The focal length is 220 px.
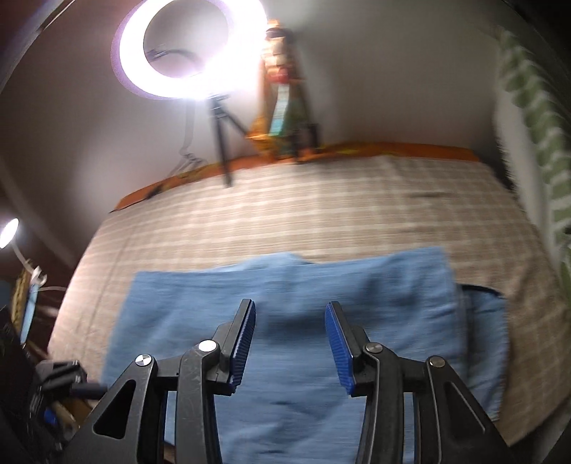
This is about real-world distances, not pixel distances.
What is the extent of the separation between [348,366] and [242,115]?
53.5 cm

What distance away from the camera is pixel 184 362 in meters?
0.064

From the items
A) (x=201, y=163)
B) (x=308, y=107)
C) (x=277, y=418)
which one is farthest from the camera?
(x=201, y=163)

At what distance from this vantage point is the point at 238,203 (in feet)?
1.454

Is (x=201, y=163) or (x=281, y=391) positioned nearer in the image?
(x=281, y=391)

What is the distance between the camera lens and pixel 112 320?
30.5 cm

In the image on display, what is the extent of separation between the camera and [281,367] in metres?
0.219

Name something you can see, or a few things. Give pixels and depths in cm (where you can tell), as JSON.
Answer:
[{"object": "tripod", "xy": [223, 143]}, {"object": "green-and-white patterned cushion", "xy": [535, 107]}, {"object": "checked beige bedspread", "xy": [321, 214], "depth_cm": 36.9}, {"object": "light blue denim pants", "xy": [393, 286], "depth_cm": 23.6}, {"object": "lit ring light", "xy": [189, 46]}]

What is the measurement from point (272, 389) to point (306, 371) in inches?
1.69

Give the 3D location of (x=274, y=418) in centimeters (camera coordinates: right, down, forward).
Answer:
(-1.1, 18.5, 18.9)

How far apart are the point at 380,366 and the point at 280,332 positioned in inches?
7.53

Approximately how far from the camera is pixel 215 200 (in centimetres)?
46.8

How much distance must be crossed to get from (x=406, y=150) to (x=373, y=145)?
88 millimetres

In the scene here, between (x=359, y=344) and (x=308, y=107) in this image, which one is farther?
(x=308, y=107)

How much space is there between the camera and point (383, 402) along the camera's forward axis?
1.94 inches

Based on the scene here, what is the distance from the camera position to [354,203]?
37.1 centimetres

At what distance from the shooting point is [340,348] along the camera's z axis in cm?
8.0

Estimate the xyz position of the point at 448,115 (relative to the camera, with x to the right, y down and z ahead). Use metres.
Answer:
(0.437, -0.358, 0.382)
